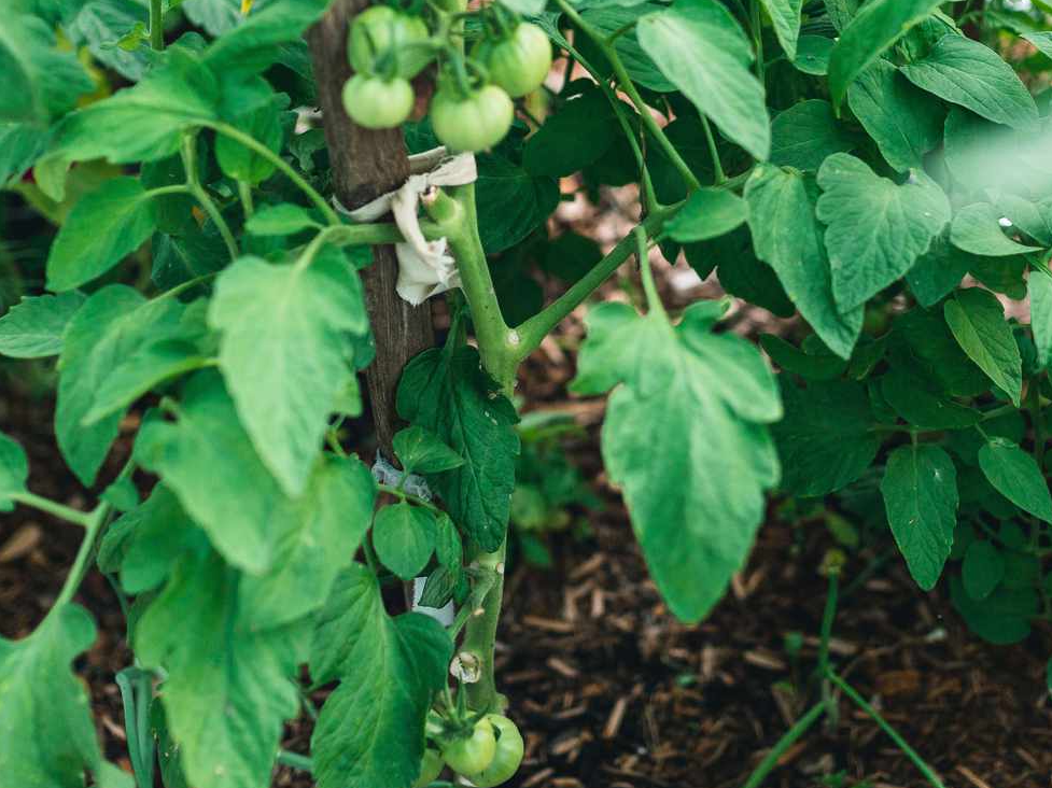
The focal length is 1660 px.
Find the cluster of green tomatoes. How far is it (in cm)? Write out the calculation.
Pixel: (458, 85)
Opposite edges: (353, 70), (542, 82)
Apparent size = sqrt((542 - 353)**2 + (82 - 70)**2) = 189 px
Physical size ~ 7.3 cm
Distance from the camera = focal length * physical size / apparent size = 1660 * 7.3 / 189 = 64.1 cm
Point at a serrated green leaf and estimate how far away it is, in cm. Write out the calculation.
Pixel: (686, 448)
Opposite edges: (654, 312), (718, 600)
Apparent size = sqrt((718 - 654)**2 + (600 - 312)**2) = 295 px
Physical size ~ 10.8 cm
Distance from the camera = focal length * physical size / apparent size = 1660 * 10.8 / 295 = 60.8 cm
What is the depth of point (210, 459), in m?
0.598
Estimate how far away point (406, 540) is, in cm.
70.9
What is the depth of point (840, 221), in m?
0.684
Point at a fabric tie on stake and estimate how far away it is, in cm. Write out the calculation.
Pixel: (405, 208)
Opposite edges: (411, 303), (428, 151)
Apparent size = sqrt((428 - 411)**2 + (303 - 151)**2) = 153 px
Physical size ~ 6.6 cm
Distance from the camera = focal length * physical size / apparent size = 1660 * 6.6 / 153 = 71.6 cm
